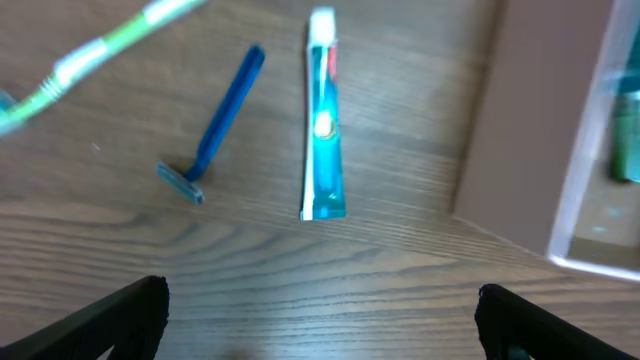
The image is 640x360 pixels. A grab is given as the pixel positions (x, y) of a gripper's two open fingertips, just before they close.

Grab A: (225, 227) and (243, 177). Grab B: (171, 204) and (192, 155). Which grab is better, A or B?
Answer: B

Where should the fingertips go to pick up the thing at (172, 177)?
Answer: [[184, 210], [191, 157]]

